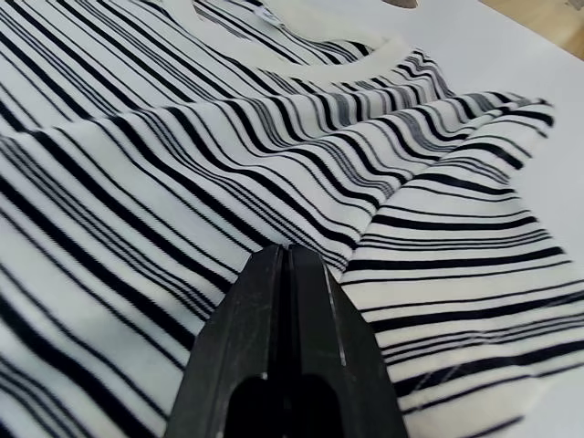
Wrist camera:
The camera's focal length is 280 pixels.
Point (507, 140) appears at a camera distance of 14 cm.
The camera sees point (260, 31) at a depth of 18 cm.
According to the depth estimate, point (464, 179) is 13 cm from the camera.
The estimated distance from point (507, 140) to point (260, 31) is 16 cm.
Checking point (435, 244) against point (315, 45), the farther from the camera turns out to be point (315, 45).
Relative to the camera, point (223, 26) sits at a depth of 18 cm.
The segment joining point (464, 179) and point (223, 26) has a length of 17 cm.
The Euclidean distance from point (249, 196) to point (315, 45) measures 15 cm.
